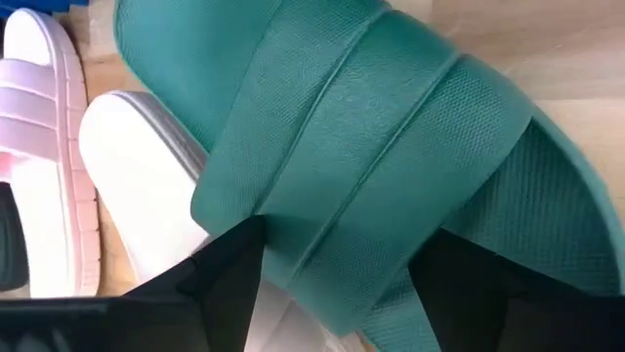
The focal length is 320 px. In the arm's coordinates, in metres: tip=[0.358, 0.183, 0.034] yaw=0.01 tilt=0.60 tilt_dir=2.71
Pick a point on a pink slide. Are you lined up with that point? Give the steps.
Pink slide: at (42, 81)
Spot straight below the gripper: (342, 228)
Error right in the picture ≈ -0.250 m
Error up in the picture ≈ 0.072 m
Picture right, in the arm's axes = (cos(yaw), sin(yaw)) = (cos(0.01), sin(0.01)) = (1.000, 0.010)
Picture up, in the arm's axes = (-sin(yaw), cos(yaw)) = (-0.010, 1.000)
Move = error right * picture right + error up * picture up = -0.250 * (1.000, 0.010) + 0.072 * (-0.010, 1.000) = (-0.251, 0.069) m
New position = tip + move = (0.358, 0.183) + (-0.251, 0.069) = (0.107, 0.252) m
Length of the move = sqrt((-0.251)^2 + 0.069^2) = 0.260 m
Lined up (within 0.02 m)? 0.260 >= 0.02, so no
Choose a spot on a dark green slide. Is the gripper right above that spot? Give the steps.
Dark green slide: at (378, 143)
Spot straight below the gripper: (342, 228)
Error right in the picture ≈ 0.016 m
Error up in the picture ≈ 0.029 m
Picture right, in the arm's axes = (cos(yaw), sin(yaw)) = (cos(0.01), sin(0.01)) = (1.000, 0.010)
Picture up, in the arm's axes = (-sin(yaw), cos(yaw)) = (-0.010, 1.000)
Move = error right * picture right + error up * picture up = 0.016 * (1.000, 0.010) + 0.029 * (-0.010, 1.000) = (0.016, 0.029) m
New position = tip + move = (0.358, 0.183) + (0.016, 0.029) = (0.374, 0.212) m
Length of the move = sqrt(0.016^2 + 0.029^2) = 0.033 m
Lined up (within 0.02 m)? 0.033 >= 0.02, so no
